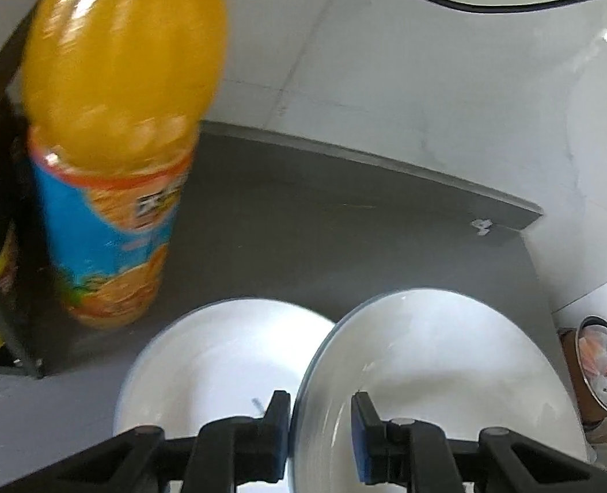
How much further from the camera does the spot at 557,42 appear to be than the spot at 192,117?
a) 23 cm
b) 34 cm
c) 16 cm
c)
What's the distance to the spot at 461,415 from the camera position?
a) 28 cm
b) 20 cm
b)
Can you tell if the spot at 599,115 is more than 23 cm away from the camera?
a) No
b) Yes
b)
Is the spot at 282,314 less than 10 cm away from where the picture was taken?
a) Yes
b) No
b)
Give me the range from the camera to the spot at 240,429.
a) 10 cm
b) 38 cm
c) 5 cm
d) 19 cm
a)
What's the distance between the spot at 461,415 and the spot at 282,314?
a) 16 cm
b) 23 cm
a)
